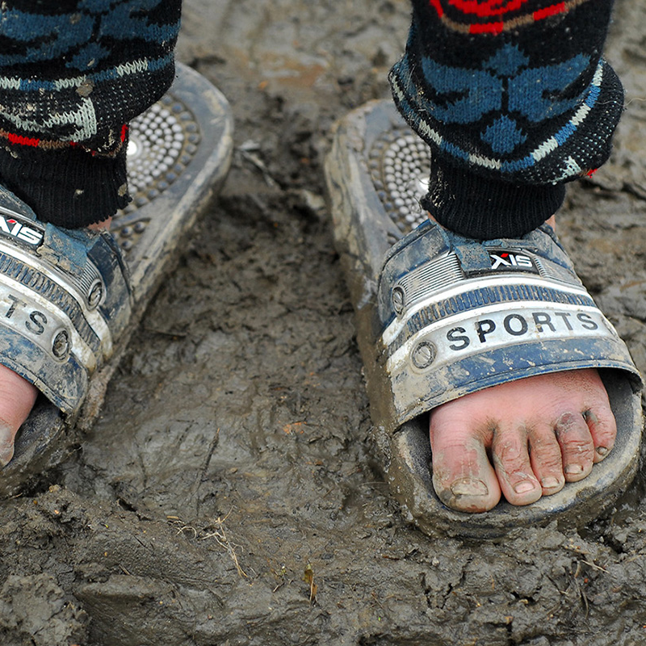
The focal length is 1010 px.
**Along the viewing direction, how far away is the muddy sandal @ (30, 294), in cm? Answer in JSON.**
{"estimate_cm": 39.8}

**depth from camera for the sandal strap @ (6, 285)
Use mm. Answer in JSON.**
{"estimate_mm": 396}

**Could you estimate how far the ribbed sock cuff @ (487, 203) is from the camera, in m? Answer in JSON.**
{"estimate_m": 0.399}

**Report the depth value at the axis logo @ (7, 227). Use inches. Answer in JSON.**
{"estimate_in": 16.1}

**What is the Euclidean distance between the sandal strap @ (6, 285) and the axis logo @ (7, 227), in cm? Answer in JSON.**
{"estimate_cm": 2.7}

